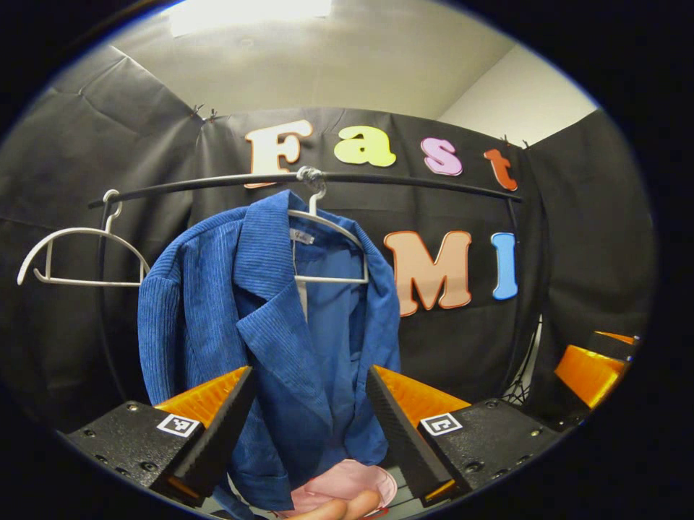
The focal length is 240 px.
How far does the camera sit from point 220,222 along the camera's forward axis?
0.200 metres

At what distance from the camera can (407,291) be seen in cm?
72.9

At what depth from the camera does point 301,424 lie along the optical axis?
19.6cm

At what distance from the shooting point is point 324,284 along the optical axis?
37.5cm

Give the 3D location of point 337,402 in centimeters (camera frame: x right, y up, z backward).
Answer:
(-0.5, -28.3, -33.4)

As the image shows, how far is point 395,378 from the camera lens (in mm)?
126

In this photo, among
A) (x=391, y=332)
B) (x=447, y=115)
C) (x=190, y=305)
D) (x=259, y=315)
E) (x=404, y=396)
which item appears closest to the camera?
(x=404, y=396)

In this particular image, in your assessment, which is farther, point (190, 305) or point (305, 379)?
point (305, 379)

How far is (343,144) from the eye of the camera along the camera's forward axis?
30.22 inches

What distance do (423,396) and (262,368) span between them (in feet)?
0.509

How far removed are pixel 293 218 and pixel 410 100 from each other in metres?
2.017

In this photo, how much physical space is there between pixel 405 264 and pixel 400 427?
679mm

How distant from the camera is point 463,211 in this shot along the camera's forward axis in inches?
30.12

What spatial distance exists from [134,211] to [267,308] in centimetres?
61.7

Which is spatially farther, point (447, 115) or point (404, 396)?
point (447, 115)

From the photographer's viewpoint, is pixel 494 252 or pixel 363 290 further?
pixel 494 252

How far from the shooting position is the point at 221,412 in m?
0.074

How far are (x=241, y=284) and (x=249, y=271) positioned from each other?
0.054 ft

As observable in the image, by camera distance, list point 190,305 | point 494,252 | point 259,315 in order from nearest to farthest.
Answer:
point 190,305 → point 259,315 → point 494,252

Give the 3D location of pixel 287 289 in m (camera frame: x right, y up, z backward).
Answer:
(-0.057, -0.033, -0.216)

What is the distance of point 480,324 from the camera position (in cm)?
70.1

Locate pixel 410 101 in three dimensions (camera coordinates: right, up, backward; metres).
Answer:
(0.626, 1.538, -1.497)

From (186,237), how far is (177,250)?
1.8 centimetres
